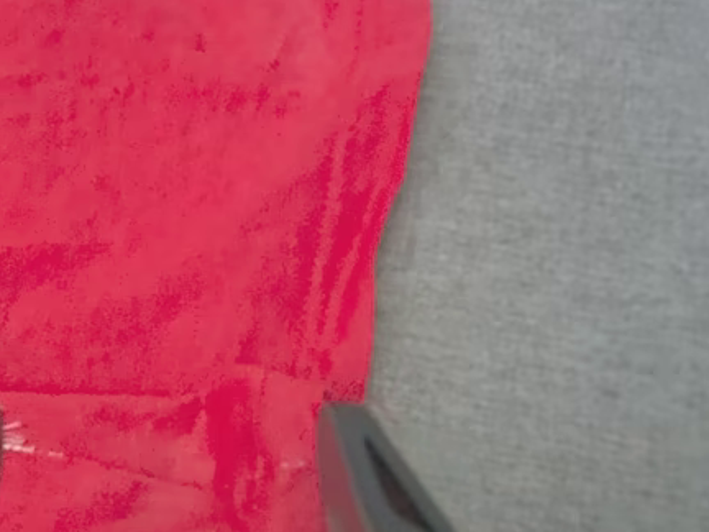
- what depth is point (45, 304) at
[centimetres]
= 18
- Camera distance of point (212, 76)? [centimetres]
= 21
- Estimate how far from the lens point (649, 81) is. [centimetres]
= 23
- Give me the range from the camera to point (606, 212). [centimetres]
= 21
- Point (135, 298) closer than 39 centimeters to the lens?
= Yes.
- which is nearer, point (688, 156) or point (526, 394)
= point (526, 394)
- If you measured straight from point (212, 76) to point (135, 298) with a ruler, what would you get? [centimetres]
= 6
